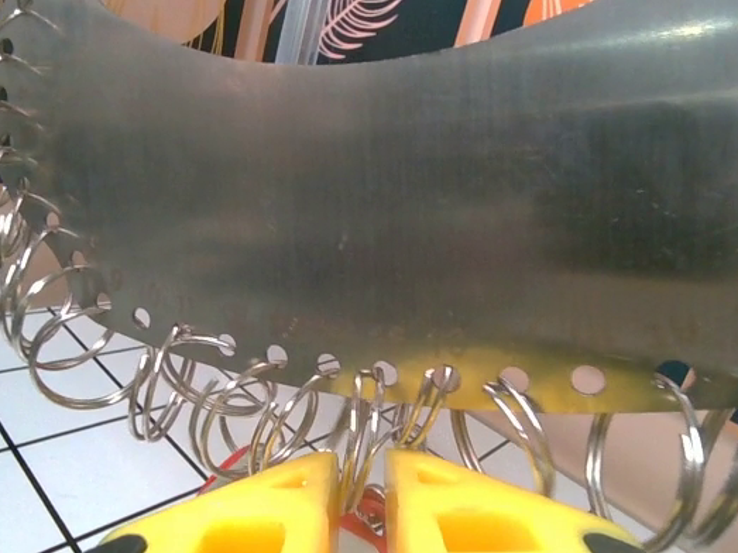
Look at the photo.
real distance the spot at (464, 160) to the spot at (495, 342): 3 cm
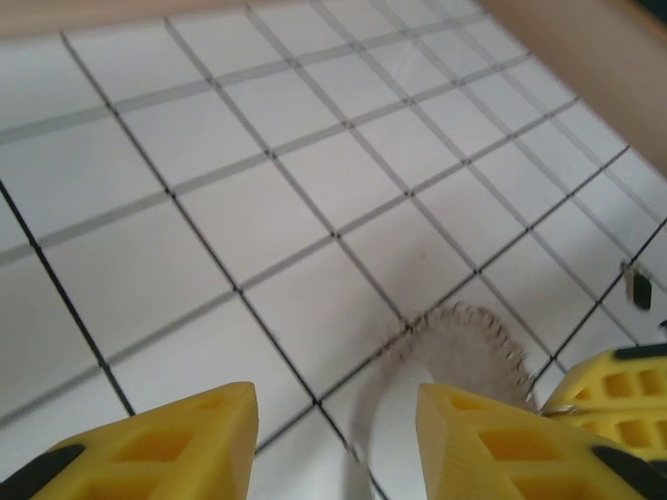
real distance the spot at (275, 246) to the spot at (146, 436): 27 cm
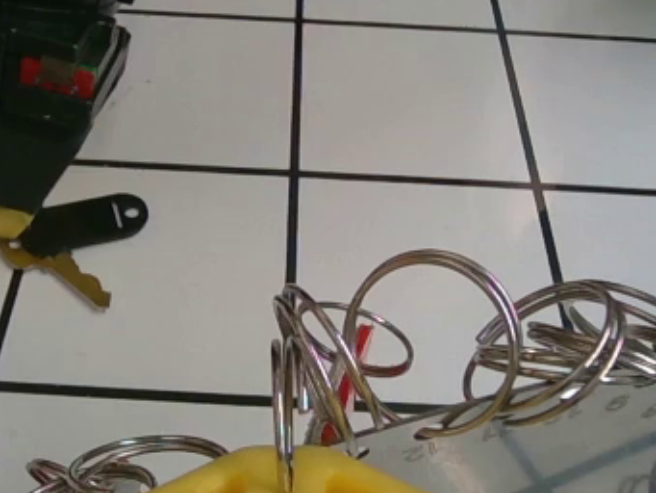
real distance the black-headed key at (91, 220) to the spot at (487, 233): 15 cm
